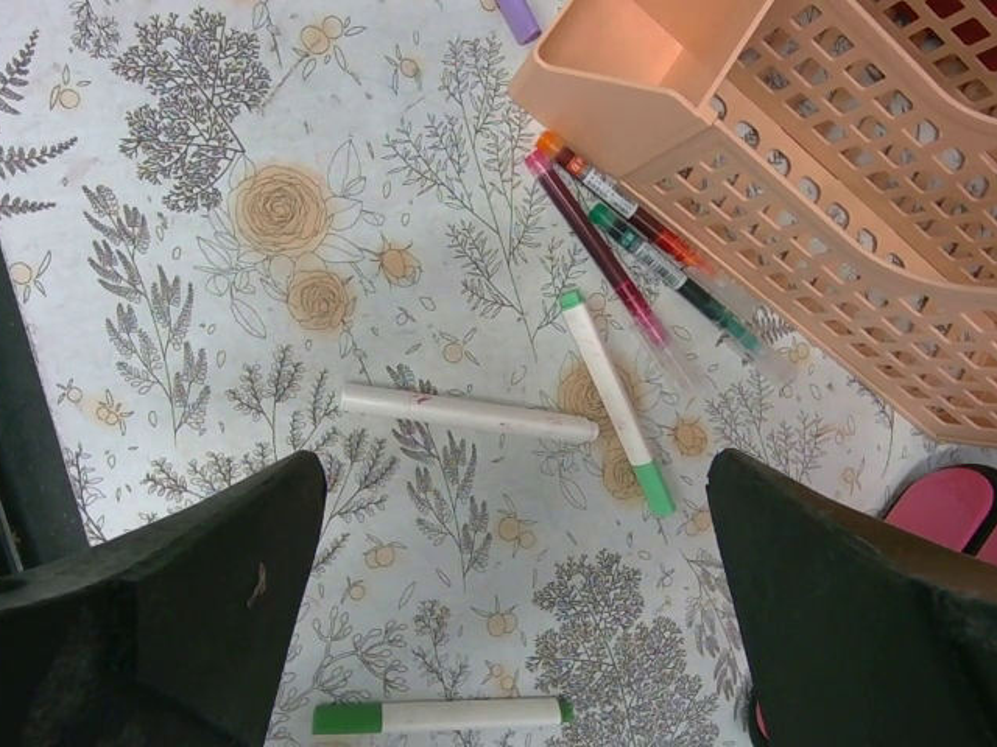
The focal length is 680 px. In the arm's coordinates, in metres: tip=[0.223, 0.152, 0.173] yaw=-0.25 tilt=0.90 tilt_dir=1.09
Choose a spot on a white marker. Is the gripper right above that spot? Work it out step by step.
White marker: pixel (390, 403)
Going straight down, the gripper lands at: (419, 418)
Gap right in the picture ≈ -0.014 m
Gap up in the picture ≈ 0.007 m
Picture right, in the arm's axes = (cos(yaw), sin(yaw)) = (cos(-0.25), sin(-0.25)) = (0.969, -0.247)
Picture up, in the arm's axes = (-sin(yaw), cos(yaw)) = (0.247, 0.969)
Move = gap right × picture right + gap up × picture up = -0.014 × (0.969, -0.247) + 0.007 × (0.247, 0.969) = (-0.012, 0.010) m
New position = tip + move = (0.223, 0.152) + (-0.012, 0.010) = (0.211, 0.162) m
Distance to move = √((-0.012)² + 0.010²) = 0.016 m
Lined up (within 0.02 m)? 0.016 < 0.02, so yes
